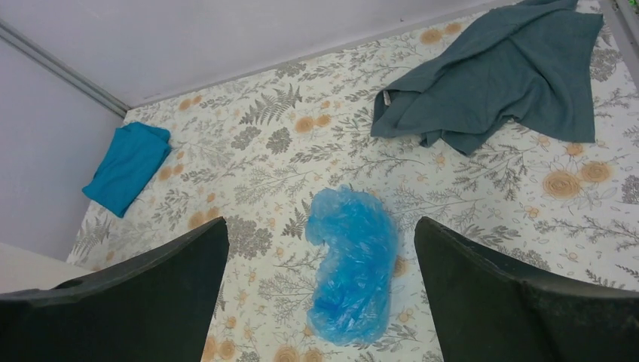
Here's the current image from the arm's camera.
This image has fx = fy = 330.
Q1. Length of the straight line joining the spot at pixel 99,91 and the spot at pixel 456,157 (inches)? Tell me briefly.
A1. 36.9 in or so.

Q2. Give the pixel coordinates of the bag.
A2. 320,222

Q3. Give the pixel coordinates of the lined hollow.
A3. I can't spot any lined hollow.

